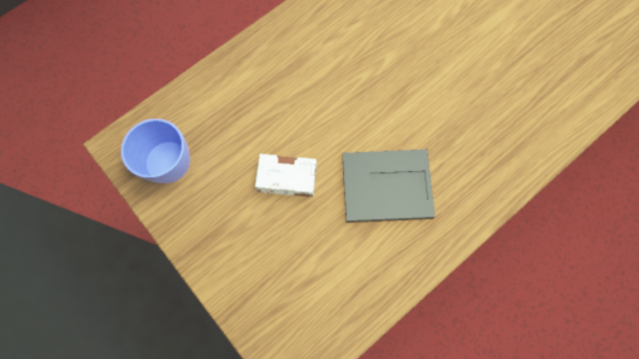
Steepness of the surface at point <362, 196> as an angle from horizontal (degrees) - 0°
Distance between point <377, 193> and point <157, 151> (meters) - 0.405 meters
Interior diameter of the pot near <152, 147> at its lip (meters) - 0.097 meters
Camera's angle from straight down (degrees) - 17°
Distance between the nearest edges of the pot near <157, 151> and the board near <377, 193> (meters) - 0.268 meters
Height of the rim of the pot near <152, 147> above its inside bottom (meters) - 0.071 meters
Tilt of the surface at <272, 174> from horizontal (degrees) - 0°
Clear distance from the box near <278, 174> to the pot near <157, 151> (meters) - 0.122 meters
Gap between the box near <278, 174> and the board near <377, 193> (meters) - 0.047 meters
